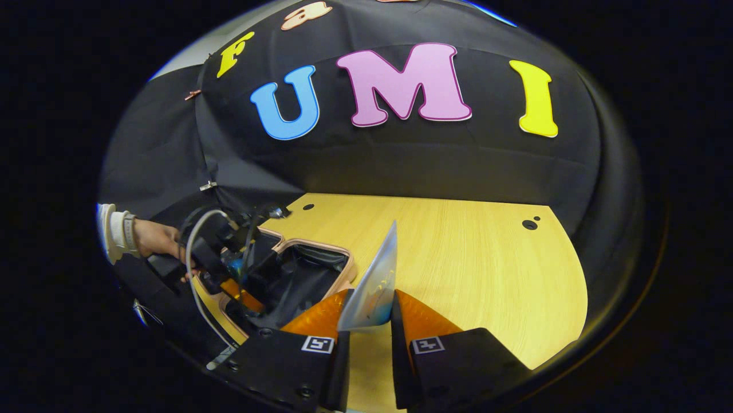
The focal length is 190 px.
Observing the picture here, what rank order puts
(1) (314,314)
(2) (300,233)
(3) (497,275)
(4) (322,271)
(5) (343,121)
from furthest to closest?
1. (2) (300,233)
2. (5) (343,121)
3. (4) (322,271)
4. (3) (497,275)
5. (1) (314,314)

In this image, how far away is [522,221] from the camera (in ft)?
1.374

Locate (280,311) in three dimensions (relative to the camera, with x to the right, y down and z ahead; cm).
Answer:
(-19.6, 25.5, 32.0)

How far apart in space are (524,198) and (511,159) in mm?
179

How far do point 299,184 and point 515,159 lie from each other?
3.061 feet

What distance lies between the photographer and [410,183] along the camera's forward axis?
64.4 centimetres

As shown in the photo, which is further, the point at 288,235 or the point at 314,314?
the point at 288,235

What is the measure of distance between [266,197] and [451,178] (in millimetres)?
927

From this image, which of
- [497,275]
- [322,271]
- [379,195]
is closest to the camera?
[497,275]

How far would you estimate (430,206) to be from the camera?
24.22 inches

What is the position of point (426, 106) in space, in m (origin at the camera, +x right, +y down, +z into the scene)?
(0.165, -0.337, 0.421)

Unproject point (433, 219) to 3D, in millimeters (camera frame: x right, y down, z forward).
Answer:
(203, 30, 547)

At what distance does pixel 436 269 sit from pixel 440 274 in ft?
0.062

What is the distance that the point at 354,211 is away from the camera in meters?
0.695

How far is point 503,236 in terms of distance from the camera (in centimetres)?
40.1

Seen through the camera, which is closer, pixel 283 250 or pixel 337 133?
pixel 283 250

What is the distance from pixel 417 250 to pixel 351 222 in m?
0.262

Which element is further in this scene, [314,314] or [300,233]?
[300,233]

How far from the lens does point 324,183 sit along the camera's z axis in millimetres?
810

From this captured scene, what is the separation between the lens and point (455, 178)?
21.82 inches

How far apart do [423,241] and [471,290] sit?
0.206m

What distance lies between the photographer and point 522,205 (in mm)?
479

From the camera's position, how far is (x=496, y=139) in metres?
0.397
